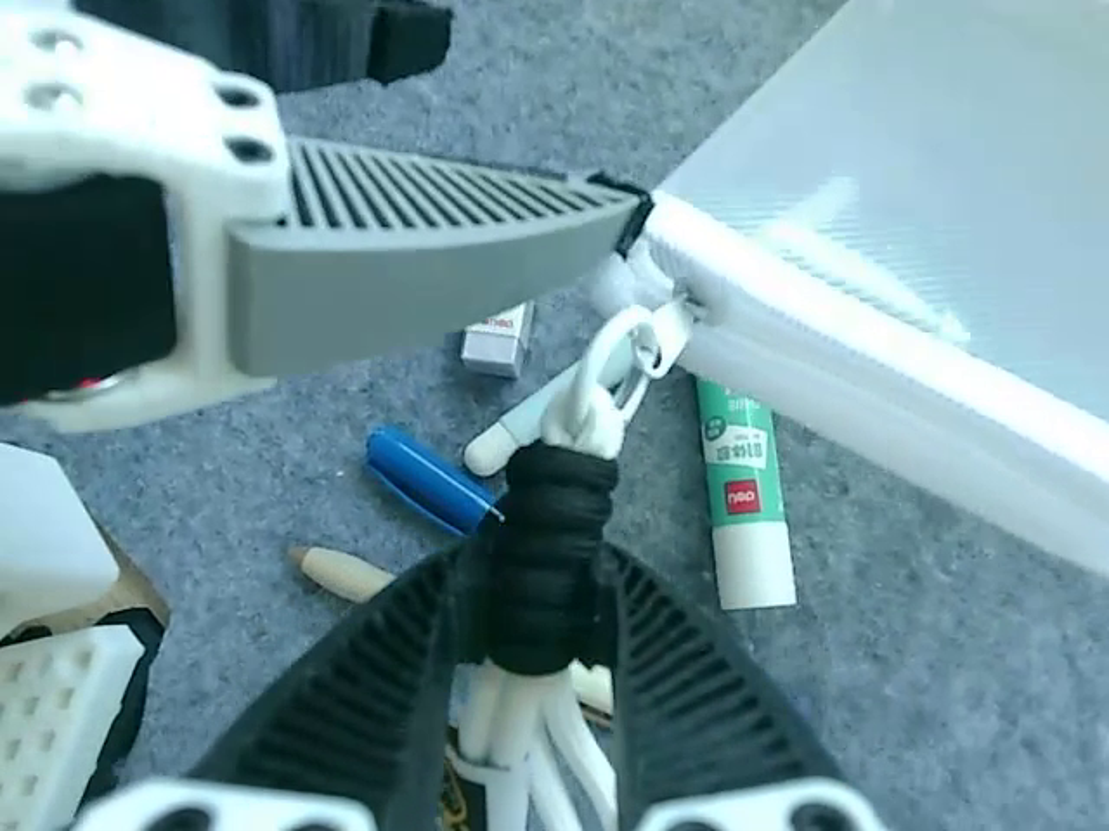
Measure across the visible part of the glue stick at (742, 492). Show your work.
Physical size ≈ 1.8 cm
Opposite edges: (709, 496), (779, 488)
Apparent size = √((779 - 709)² + (496 - 488)²) = 70 px
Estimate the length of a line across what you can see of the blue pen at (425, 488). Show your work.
Physical size ≈ 1.5 cm
Opposite edges: (414, 506), (445, 462)
Apparent size = √((445 - 414)² + (506 - 462)²) = 54 px
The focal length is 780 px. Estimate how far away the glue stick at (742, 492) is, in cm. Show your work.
Depth = focal length · physical size / apparent size = 780 · 1.8 / 70 = 20.1 cm
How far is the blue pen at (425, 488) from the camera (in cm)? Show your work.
Depth = focal length · physical size / apparent size = 780 · 1.5 / 54 = 21.7 cm
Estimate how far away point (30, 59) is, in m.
0.076
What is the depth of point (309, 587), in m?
0.217
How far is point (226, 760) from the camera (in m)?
0.078
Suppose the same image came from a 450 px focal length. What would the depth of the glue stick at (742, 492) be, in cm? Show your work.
Depth = focal length · physical size / apparent size = 450 · 1.8 / 70 = 11.6 cm
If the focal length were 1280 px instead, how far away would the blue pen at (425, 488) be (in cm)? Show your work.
Depth = focal length · physical size / apparent size = 1280 · 1.5 / 54 = 35.6 cm
